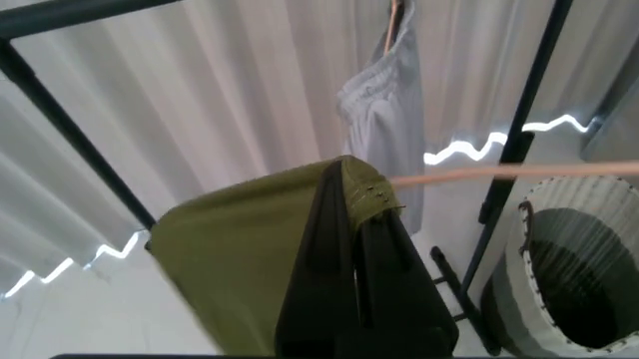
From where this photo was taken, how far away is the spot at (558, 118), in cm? approx. 163.6 centimetres
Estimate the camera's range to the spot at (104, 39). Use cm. approx. 94.2 centimetres
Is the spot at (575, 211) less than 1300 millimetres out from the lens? yes
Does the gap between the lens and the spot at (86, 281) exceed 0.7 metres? yes
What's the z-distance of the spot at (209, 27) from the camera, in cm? approx. 98.9 centimetres
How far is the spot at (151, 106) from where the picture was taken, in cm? approx. 113.5 centimetres
